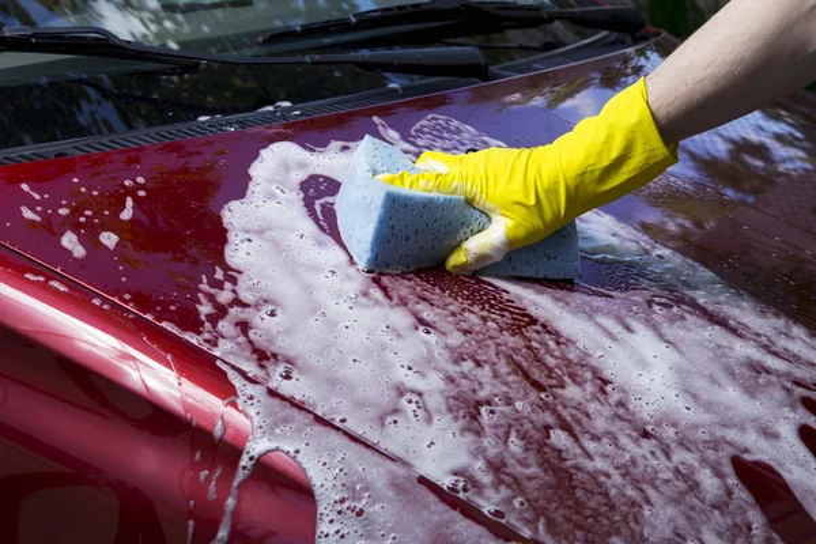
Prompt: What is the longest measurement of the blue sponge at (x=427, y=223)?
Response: About 20.3 cm

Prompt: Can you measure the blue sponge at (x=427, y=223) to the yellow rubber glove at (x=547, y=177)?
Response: About 12.3 cm

